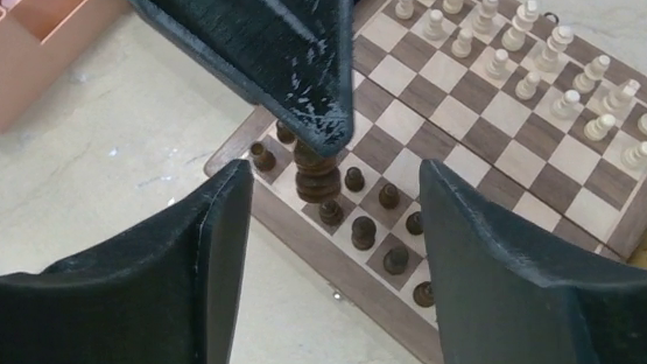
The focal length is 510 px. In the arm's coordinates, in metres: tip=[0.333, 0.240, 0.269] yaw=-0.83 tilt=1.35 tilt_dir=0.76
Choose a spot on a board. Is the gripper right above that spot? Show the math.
Board: at (442, 113)
Going straight down, the gripper lands at: (357, 281)
Offset right in the picture ~ 0.070 m
Offset up in the picture ~ 0.127 m
Picture right, in the arm's axes = (cos(yaw), sin(yaw)) = (cos(-0.83), sin(-0.83)) = (0.675, -0.738)
Picture up, in the arm's axes = (-sin(yaw), cos(yaw)) = (0.738, 0.675)
Move = offset right * picture right + offset up * picture up = 0.070 * (0.675, -0.738) + 0.127 * (0.738, 0.675) = (0.141, 0.034) m
New position = tip + move = (0.333, 0.240) + (0.141, 0.034) = (0.474, 0.274) m
Distance to move = sqrt(0.141**2 + 0.034**2) = 0.145 m
Lined up (within 0.02 m)? 0.145 >= 0.02, so no
